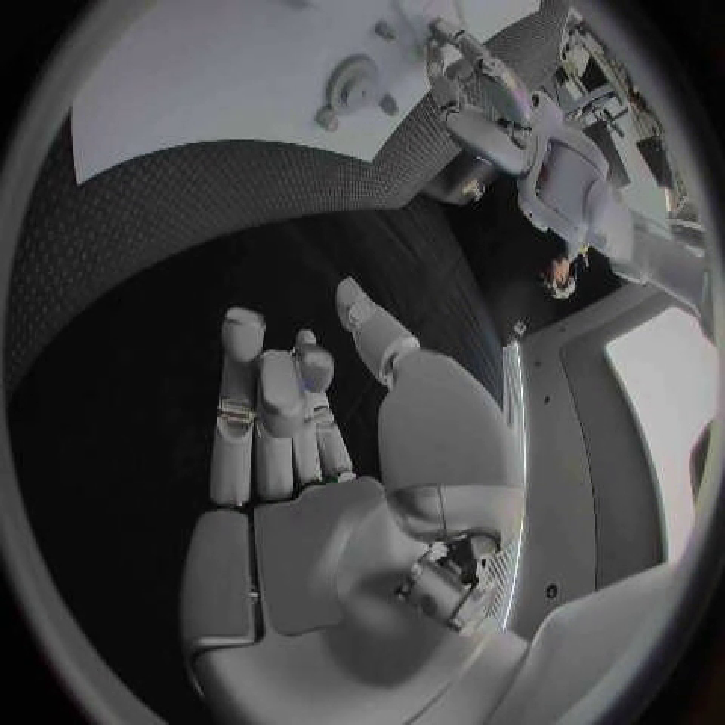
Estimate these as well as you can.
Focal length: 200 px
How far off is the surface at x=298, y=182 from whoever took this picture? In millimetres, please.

247

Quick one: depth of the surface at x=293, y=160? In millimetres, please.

205

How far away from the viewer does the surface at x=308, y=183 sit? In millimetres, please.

266

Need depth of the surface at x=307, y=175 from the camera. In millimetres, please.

248

